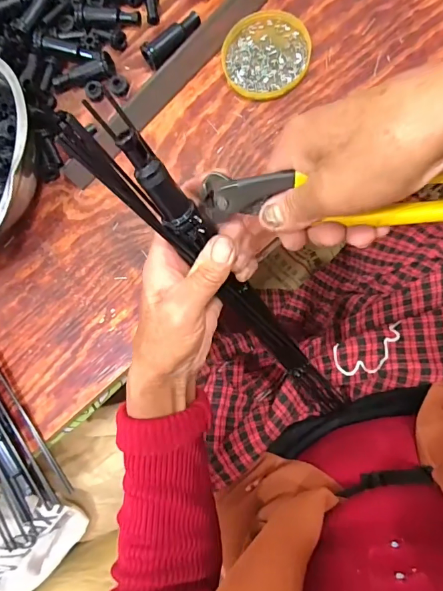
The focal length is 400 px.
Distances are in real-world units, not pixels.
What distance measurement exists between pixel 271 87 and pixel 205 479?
1.182 ft

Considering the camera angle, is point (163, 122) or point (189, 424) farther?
point (163, 122)

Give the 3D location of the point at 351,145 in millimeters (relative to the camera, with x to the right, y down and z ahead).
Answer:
(59, -68, 179)

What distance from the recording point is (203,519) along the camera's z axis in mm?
319

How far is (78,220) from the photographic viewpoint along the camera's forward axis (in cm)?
40.5

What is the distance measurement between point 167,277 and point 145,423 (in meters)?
0.11

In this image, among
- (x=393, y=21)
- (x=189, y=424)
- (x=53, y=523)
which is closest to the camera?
(x=189, y=424)

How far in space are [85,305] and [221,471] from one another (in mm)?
253

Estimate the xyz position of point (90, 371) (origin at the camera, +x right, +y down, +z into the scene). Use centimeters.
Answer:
(-12.8, 7.4, 38.5)

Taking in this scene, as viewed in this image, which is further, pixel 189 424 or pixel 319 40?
pixel 319 40

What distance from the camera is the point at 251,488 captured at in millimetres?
420

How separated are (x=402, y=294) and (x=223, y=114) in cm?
30.7

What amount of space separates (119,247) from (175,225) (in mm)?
161

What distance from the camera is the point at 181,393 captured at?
0.30m

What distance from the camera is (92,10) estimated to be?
41.0 cm

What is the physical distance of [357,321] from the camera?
519 mm

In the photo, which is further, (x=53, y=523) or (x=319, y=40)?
(x=53, y=523)

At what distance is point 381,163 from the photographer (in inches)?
6.82

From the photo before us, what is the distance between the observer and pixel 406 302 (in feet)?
1.62

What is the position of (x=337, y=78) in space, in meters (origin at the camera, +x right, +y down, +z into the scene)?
(0.110, -0.205, 0.373)

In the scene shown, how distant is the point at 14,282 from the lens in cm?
41.6

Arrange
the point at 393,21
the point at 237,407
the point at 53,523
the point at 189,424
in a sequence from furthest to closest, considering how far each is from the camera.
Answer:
1. the point at 53,523
2. the point at 237,407
3. the point at 393,21
4. the point at 189,424

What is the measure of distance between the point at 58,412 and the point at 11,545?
1.595 ft
